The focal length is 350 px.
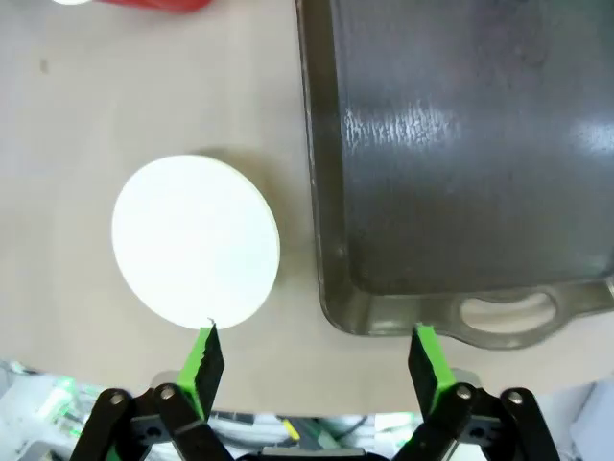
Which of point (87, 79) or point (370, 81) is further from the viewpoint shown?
point (87, 79)

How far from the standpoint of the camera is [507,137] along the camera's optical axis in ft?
0.645

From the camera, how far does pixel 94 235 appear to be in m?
0.262

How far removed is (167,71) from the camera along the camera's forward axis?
0.211m

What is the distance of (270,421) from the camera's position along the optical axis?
19.68 inches

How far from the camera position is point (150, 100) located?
22.0 cm

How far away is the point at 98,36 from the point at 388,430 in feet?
1.957

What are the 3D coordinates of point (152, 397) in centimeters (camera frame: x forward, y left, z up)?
(9.5, 4.9, -5.0)

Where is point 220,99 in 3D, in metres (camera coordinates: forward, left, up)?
(0.215, 0.058, 0.092)

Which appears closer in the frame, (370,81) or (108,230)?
(370,81)

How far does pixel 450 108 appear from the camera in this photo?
0.196 meters

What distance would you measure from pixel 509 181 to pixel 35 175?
1.296 feet

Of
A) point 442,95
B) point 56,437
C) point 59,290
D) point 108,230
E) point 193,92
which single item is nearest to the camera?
point 442,95

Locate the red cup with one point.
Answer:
[144,5]

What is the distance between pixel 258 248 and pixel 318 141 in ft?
0.229

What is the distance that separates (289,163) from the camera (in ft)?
0.734

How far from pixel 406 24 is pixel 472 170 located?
0.339 ft

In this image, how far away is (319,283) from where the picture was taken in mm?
220
